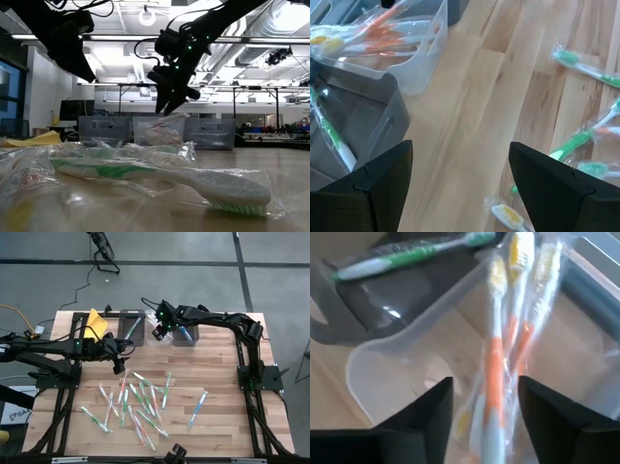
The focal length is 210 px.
What is the lateral distance, with direction, from the gripper tips to the green toothbrush near (328,129)?
=> 16.5 centimetres to the left
Along the gripper's pointing direction, how far is the fingertip plane from the green toothbrush near (328,129)?
=> 16.3 centimetres
